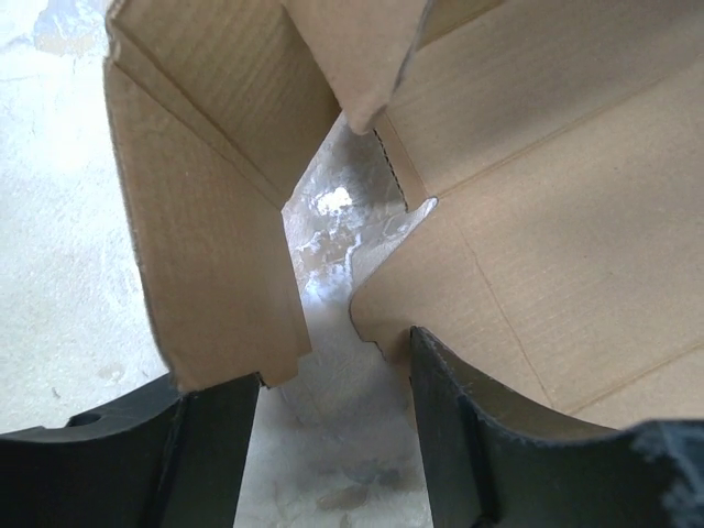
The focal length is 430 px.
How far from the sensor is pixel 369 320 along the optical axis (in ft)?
0.51

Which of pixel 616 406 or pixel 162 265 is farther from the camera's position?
pixel 616 406

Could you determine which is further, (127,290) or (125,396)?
(127,290)

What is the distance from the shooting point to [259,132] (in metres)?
0.10

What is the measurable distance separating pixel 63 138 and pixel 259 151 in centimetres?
9.8

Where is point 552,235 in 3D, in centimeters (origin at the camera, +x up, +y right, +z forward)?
(1.1, 7.0, 15.4)

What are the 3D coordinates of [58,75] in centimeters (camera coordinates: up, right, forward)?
(7.1, -11.0, 15.6)

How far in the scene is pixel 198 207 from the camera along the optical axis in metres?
0.08

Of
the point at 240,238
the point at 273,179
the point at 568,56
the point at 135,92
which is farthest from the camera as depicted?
the point at 568,56

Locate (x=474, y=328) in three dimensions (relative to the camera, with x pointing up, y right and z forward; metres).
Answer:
(-0.022, 0.042, 0.154)

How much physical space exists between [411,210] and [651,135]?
0.09 meters

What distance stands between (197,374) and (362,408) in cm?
9.0

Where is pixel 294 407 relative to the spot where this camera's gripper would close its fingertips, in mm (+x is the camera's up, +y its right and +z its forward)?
(-26, -15, 7)

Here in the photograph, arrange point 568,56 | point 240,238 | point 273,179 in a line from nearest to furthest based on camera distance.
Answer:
point 240,238
point 273,179
point 568,56

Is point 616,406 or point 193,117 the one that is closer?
point 193,117

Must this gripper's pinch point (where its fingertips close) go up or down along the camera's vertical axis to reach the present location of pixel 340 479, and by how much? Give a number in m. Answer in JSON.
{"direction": "down", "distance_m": 0.053}

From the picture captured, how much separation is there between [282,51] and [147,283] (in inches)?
2.14

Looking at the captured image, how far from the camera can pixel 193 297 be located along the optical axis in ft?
0.25

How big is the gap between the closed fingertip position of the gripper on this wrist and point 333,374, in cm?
1.6

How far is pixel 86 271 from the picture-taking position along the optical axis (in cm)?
15.6

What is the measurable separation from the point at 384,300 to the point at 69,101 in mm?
137

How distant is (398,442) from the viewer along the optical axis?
15.5cm

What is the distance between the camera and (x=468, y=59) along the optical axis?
0.15 meters

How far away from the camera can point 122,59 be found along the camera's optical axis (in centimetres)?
6.6

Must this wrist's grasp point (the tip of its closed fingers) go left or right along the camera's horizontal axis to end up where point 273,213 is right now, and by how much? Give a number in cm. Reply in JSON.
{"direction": "left", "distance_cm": 1.9}

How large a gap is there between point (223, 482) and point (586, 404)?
126 mm

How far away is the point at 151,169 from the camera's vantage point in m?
0.07
